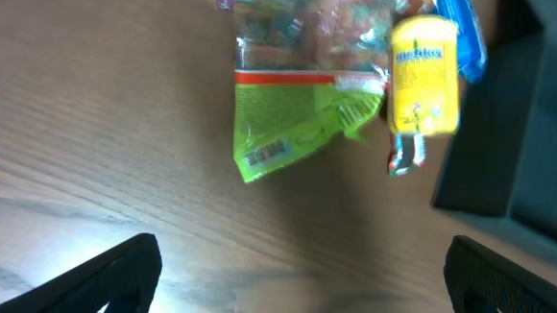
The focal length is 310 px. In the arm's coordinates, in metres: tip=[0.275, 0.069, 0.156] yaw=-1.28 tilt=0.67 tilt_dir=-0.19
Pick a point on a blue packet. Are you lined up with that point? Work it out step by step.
Blue packet: at (454, 5)
Going straight down, the gripper lands at: (225, 206)
Offset right in the image ≈ 0.205 m
Offset up in the image ≈ 0.192 m
Image right, in the arm's axes = (cos(yaw), sin(yaw)) = (cos(-1.28), sin(-1.28)) = (0.287, -0.958)
Image up, in the arm's axes = (-sin(yaw), cos(yaw)) = (0.958, 0.287)
Move = offset right · image right + offset up · image up = 0.205 · (0.287, -0.958) + 0.192 · (0.958, 0.287) = (0.243, -0.141) m
Target = tip + move = (0.275, 0.069) + (0.243, -0.141) = (0.518, -0.072) m
Distance to move = √(0.243² + (-0.141)²) = 0.281 m
Lined up (within 0.02 m)? 0.281 ≥ 0.02, so no
